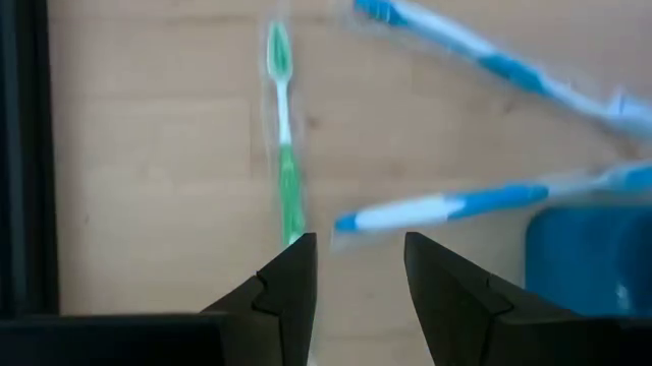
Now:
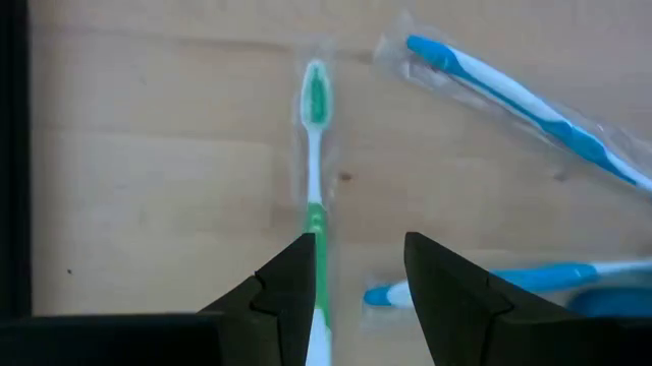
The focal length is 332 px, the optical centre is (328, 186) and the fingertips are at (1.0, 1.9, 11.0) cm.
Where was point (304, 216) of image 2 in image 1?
[277, 159]
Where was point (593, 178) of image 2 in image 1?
[538, 107]
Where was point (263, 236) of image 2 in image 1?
[243, 179]
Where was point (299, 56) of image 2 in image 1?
[261, 22]
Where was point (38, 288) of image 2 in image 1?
[63, 238]
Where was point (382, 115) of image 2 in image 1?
[338, 66]
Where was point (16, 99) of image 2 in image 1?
[42, 76]
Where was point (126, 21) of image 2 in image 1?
[123, 8]
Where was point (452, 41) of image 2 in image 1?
out of view
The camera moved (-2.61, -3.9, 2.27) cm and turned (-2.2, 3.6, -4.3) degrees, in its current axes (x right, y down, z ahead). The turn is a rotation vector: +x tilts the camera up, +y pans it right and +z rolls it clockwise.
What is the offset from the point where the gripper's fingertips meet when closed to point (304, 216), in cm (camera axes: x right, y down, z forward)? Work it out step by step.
In image 1: (277, 159)
Lens distortion: small
With the camera's turn undone = (277, 159) rotated by (2.2, -3.6, 4.3) degrees = (258, 141)
Shift in y = 141 - 216 = -75 px
Pixels from centre = 141 - 186 = -45 px
Depth = (focal length × move down - pixels from centre × move ahead) / shift = (332 × (-3.9) - (-45) × 2.27) / (-75) = (-1294.8 - (-102.15)) / (-75) = -1192.65 / (-75) = 15.9 cm
Right of the camera = (x - centre x) × depth / focal length = (304 - 328) × 15.9 / 332 = -1.1 cm
Down from the camera = (y - centre y) × depth / focal length = (216 - 186) × 15.9 / 332 = 1.4 cm
From the fingertips = (right, down, depth) - fingertips = (-1.1, 1.4, 15.9) - (1.0, 1.9, 11.0) = (-2.1, -0.5, 4.9) cm
If I closed now, would that point be between the fingertips? no
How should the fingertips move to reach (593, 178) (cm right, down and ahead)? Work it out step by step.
In image 1: (538, 107)
Lens distortion: small
With the camera's turn undone = (538, 107) rotated by (2.2, -3.6, 4.3) degrees = (517, 111)
Shift in x = 517 - 593 = -76 px
Pixels from centre = 517 - 328 = 189 px
Depth = (focal length × move right - pixels from centre × move ahead) / shift = (332 × (-2.61) - 189 × 2.27) / (-76) = (-866.52 - 429.03) / (-76) = -1295.55 / (-76) = 17.0 cm
Right of the camera ≈ 13.7 cm
Down from the camera ≈ -0.4 cm
From the fingertips = (right, down, depth) - fingertips = (13.7, -0.4, 17.0) - (1.0, 1.9, 11.0) = (12.7, -2.3, 6.0) cm
If I closed now, would that point be between the fingertips? no
